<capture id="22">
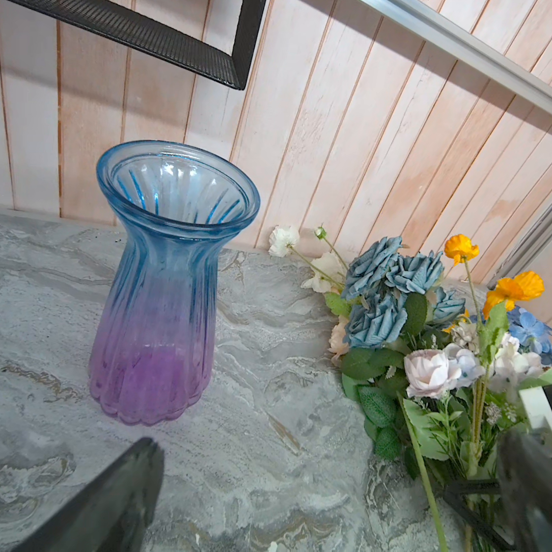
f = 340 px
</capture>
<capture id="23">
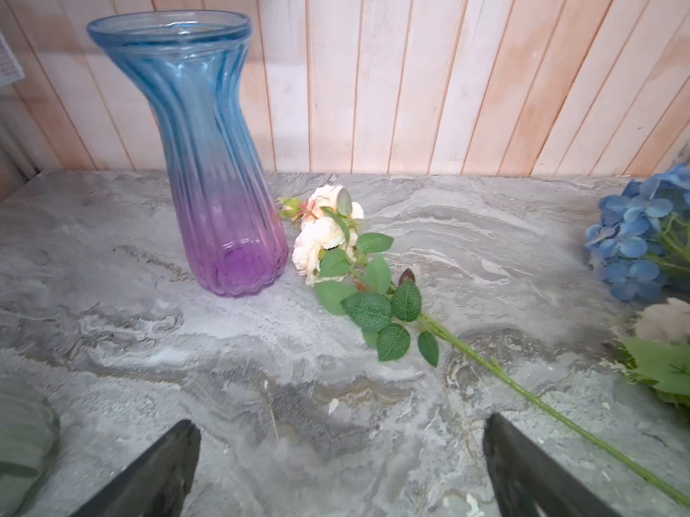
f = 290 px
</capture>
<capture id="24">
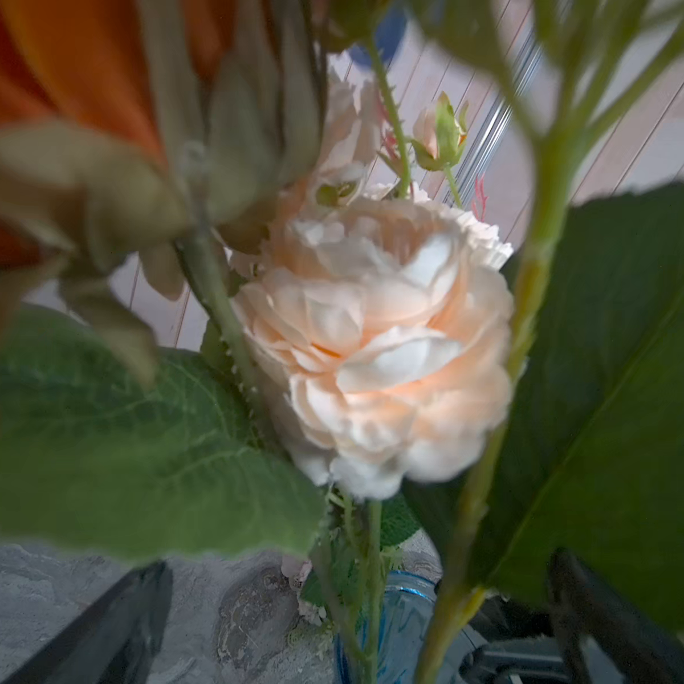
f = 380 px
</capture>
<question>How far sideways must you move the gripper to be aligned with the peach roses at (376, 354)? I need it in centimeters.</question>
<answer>0.6 to the right</answer>
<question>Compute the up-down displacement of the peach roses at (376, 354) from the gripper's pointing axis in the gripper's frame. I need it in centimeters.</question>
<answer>4.7 up</answer>
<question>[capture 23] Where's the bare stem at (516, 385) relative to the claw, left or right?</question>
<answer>right</answer>
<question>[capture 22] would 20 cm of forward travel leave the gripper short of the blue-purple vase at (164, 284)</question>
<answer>No.</answer>
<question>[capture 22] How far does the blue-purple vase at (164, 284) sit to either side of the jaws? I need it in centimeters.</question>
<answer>11.1 to the left</answer>
